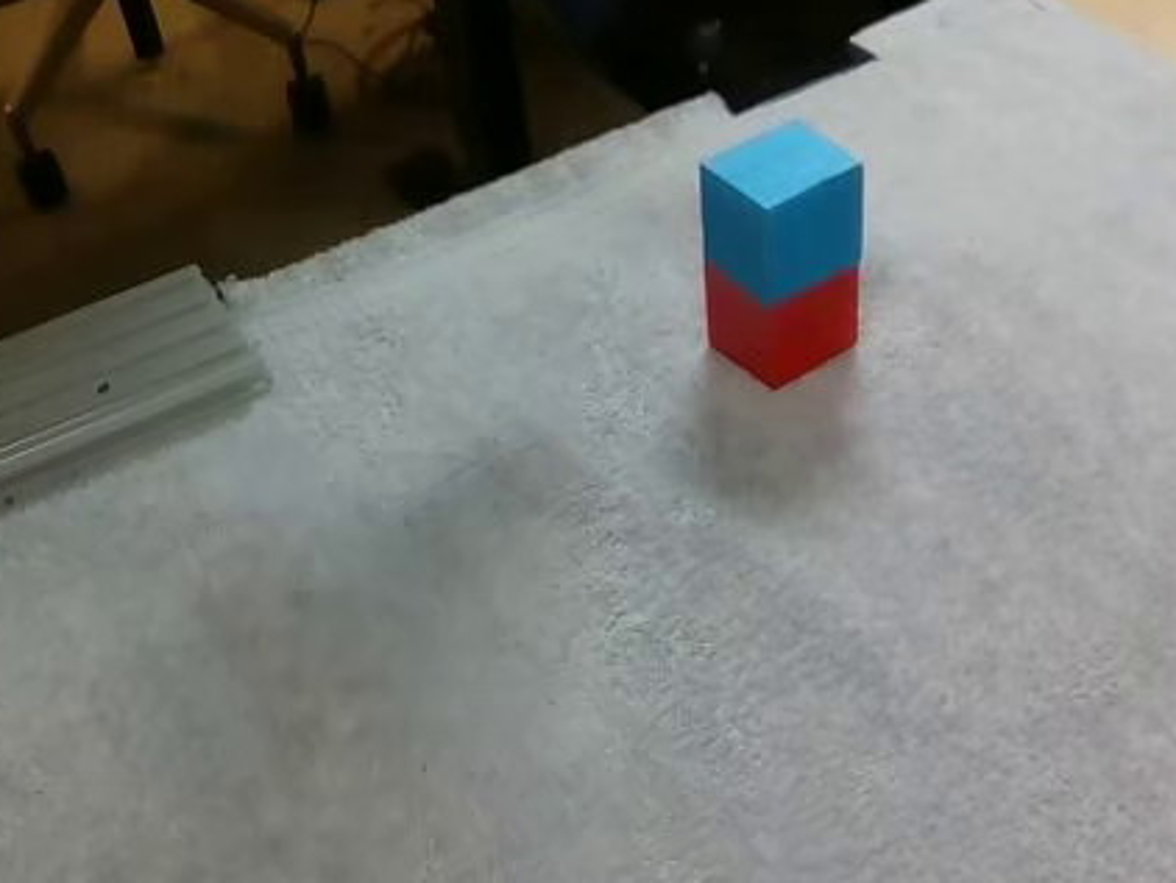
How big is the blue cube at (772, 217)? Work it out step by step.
Real size ≈ 5.7 cm
Endpoints: (705, 249), (861, 175)
Apparent size = √((861 - 705)² + (249 - 175)²) = 173 px
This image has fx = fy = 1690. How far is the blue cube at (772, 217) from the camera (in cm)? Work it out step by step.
Depth = focal length · real size / apparent size = 1690 · 5.7 / 173 = 55.7 cm
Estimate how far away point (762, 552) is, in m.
0.550
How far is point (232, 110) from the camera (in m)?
2.250
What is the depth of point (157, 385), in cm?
64.6
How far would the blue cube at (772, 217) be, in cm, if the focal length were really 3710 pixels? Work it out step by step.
Depth = focal length · real size / apparent size = 3710 · 5.7 / 173 = 122.2 cm
